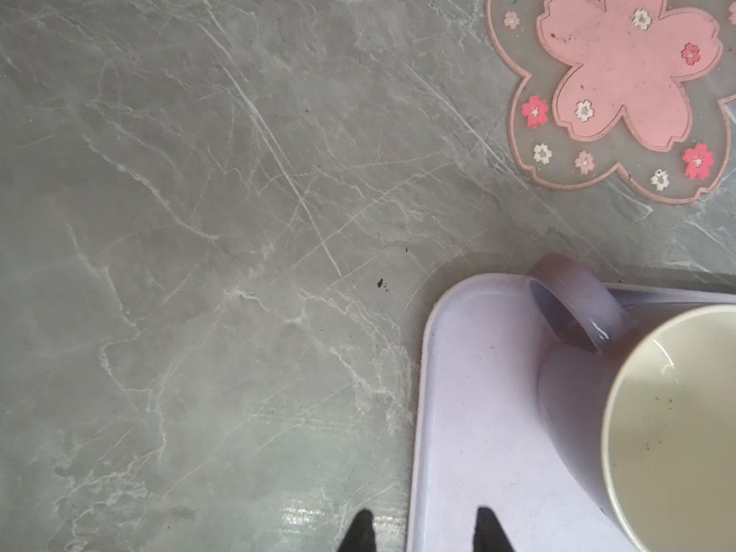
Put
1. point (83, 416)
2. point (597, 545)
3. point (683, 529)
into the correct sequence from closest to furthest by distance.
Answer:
point (683, 529) → point (597, 545) → point (83, 416)

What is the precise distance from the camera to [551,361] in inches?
8.00

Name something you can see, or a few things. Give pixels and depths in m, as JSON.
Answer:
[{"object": "lavender cup", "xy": [729, 444], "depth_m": 0.161}]

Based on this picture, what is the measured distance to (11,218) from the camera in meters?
0.25

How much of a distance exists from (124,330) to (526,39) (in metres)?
0.26

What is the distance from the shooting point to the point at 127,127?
0.24m

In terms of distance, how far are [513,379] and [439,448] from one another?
0.05 m

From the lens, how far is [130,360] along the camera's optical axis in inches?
9.35

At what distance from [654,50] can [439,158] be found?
0.424 feet

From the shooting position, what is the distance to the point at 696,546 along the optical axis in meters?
0.14

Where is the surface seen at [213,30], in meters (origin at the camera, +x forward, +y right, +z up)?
(0.242, -0.079, 0.121)

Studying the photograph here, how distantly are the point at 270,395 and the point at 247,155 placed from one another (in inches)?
4.63

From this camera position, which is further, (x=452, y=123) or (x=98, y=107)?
(x=98, y=107)

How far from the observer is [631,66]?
8.46 inches

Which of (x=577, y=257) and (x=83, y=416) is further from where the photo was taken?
(x=83, y=416)

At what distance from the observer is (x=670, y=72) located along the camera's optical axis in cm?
21.3

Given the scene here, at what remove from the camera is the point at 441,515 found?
8.37 inches

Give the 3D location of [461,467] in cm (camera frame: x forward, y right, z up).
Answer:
(21.3, 4.9, -9.3)
